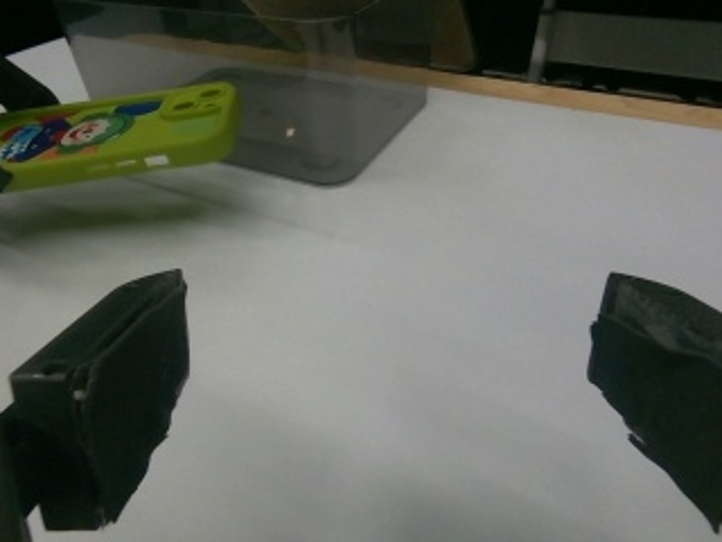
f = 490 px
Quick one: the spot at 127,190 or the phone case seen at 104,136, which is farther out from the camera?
The spot at 127,190.

